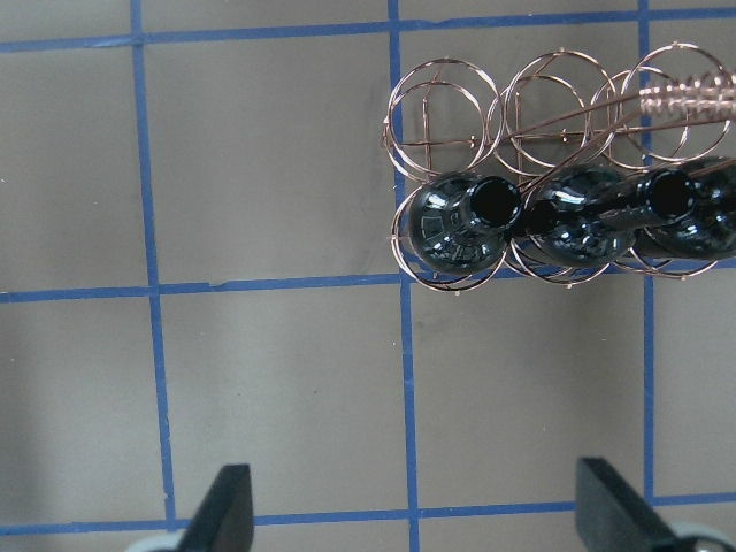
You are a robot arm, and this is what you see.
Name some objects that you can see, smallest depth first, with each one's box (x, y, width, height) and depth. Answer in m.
dark glass bottle: [408, 172, 113, 104], 0.320 m
dark glass bottle: [515, 166, 178, 102], 0.330 m
dark glass bottle: [635, 156, 101, 104], 0.345 m

